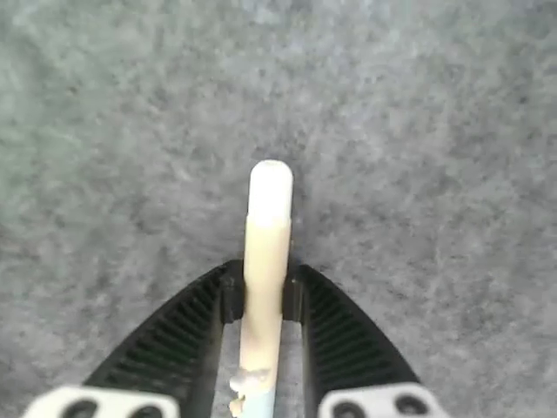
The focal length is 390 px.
How far is the cream-white pen @ column 267, row 236 from where the picture was taken? 116 millimeters
Relative to the camera, is point column 506, row 357 nearer than point column 352, row 165? Yes or no? no
Point column 345, row 111 is less than 60 millimeters from camera, true? Yes or no? no
